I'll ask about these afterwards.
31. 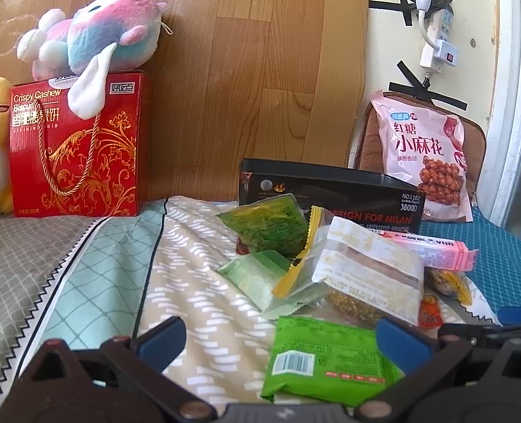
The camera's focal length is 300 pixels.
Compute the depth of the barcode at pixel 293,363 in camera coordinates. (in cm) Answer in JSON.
{"value_cm": 14.9}

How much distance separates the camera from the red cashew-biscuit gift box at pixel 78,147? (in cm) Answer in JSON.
{"value_cm": 35.1}

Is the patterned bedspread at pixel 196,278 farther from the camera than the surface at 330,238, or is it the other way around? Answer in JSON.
{"value": "patterned bedspread at pixel 196,278"}

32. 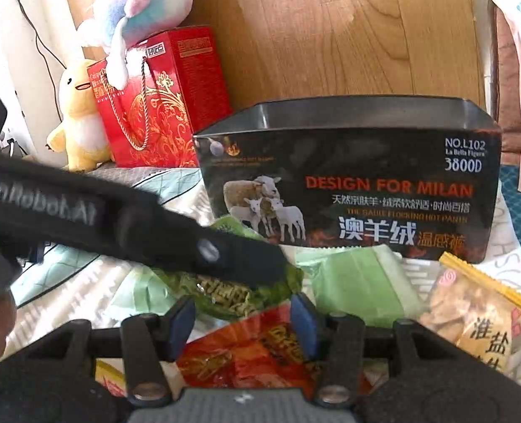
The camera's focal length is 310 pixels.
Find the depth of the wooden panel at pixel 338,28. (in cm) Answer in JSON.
{"value_cm": 33.1}

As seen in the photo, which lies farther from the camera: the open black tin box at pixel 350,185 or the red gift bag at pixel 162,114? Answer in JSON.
{"value": "red gift bag"}

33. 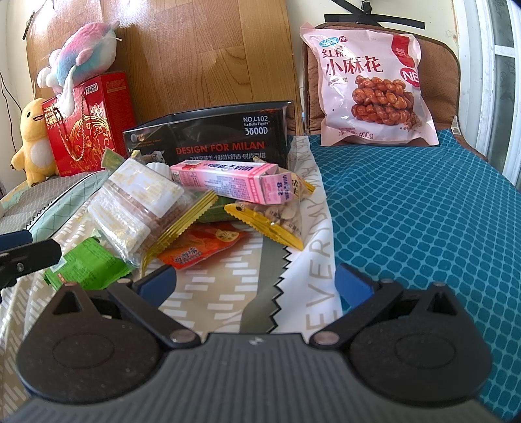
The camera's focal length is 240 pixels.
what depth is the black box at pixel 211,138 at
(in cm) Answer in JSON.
{"value_cm": 24.3}

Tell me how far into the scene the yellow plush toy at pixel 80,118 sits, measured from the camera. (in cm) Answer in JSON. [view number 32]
{"value_cm": 48.4}

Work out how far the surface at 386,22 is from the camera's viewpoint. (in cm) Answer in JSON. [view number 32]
{"value_cm": 29.5}

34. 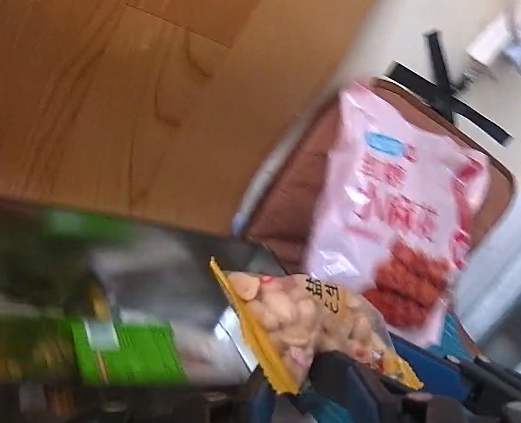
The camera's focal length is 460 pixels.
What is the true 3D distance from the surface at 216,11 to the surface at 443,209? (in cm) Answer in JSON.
{"value_cm": 28.1}

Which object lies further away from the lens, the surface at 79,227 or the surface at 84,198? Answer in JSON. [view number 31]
{"value": "surface at 84,198"}

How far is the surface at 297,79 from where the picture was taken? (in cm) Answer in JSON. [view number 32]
{"value_cm": 40.3}

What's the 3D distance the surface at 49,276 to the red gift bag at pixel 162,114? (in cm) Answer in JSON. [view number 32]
{"value_cm": 27.2}

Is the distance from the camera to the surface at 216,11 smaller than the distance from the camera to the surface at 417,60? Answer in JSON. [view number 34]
{"value": true}

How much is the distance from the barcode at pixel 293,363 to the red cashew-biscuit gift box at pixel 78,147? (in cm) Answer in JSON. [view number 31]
{"value_cm": 37.4}

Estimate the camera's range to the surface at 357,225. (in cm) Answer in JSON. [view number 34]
{"value_cm": 38.9}

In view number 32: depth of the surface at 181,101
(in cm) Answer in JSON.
{"value_cm": 38.4}

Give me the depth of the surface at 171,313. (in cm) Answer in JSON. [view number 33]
{"value_cm": 13.8}

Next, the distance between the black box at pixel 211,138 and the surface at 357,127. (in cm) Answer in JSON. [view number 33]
{"value_cm": 22.9}

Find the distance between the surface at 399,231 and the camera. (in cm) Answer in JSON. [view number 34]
{"value_cm": 39.6}

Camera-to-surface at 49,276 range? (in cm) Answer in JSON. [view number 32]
{"value_cm": 22.5}

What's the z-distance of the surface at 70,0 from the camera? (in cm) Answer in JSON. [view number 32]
{"value_cm": 50.9}

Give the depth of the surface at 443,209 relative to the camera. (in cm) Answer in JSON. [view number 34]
{"value_cm": 42.8}

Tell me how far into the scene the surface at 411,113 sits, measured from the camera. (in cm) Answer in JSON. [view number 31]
{"value_cm": 48.1}

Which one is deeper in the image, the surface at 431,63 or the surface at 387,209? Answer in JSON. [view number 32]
{"value": "surface at 431,63"}

